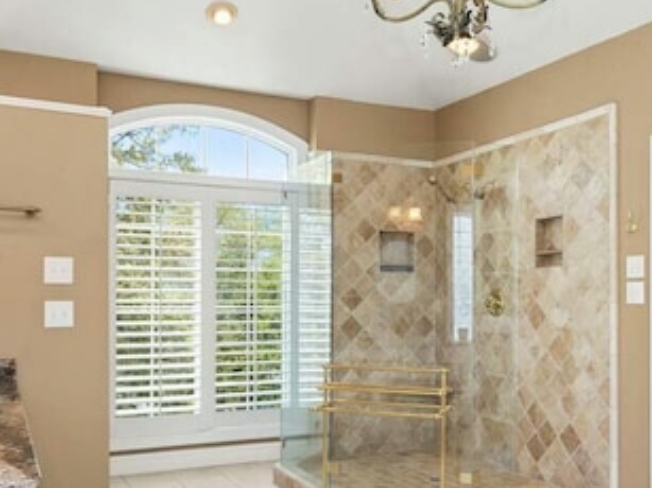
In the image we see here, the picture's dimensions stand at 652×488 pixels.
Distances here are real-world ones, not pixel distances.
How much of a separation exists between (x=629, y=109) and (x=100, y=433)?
3454 mm

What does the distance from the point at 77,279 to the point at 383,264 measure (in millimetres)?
2049

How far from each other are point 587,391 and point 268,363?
256 centimetres

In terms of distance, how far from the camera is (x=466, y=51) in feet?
7.82

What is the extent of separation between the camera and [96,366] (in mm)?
3917

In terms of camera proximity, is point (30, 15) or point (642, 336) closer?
point (642, 336)

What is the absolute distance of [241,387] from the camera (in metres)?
5.90

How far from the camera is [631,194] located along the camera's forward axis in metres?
4.31

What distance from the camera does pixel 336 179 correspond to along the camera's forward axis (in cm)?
535

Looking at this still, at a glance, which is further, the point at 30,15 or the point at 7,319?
the point at 30,15

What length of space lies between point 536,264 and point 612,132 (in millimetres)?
1032

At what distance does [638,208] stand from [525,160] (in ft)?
3.51

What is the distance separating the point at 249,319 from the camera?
234 inches

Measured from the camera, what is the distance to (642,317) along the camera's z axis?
4.18m

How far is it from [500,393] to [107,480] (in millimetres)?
2583

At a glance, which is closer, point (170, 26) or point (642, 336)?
point (642, 336)

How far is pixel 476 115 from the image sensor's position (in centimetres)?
583

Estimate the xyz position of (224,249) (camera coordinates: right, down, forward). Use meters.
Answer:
(-0.78, 0.05, 5.92)

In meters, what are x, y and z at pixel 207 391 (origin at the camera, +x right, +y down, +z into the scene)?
(-0.91, 1.14, 5.78)

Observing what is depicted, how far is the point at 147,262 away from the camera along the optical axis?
5.71 metres

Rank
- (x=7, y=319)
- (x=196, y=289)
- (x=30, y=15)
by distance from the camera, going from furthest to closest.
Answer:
(x=196, y=289)
(x=30, y=15)
(x=7, y=319)

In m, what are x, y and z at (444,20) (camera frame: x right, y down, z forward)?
(0.38, -0.71, 2.46)

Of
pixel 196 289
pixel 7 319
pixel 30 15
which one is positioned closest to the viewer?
pixel 7 319
